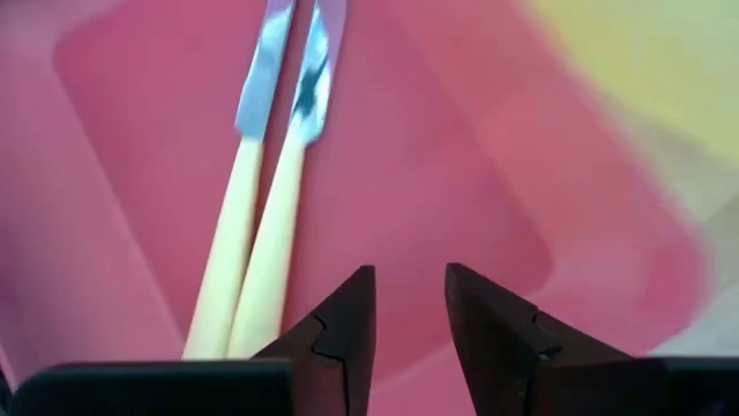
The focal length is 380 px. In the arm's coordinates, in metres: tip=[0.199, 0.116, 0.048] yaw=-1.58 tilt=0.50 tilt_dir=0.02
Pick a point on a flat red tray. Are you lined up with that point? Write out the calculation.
Flat red tray: pixel (439, 162)
Spot straight below the gripper: (398, 275)
Offset right in the image ~ 0.020 m
Offset up in the image ~ 0.051 m
Image right, in the arm's axes = (cos(yaw), sin(yaw)) = (cos(-1.58), sin(-1.58)) = (-0.009, -1.000)
Image up, in the arm's axes = (-sin(yaw), cos(yaw)) = (1.000, -0.009)
Move = offset right * image right + offset up * image up = 0.020 * (-0.009, -1.000) + 0.051 * (1.000, -0.009) = (0.051, -0.020) m
Target = tip + move = (0.199, 0.116) + (0.051, -0.020) = (0.250, 0.096) m
Length of the move = sqrt(0.051**2 + (-0.020)**2) = 0.055 m
Lined up (within 0.02 m)? 0.055 >= 0.02, so no
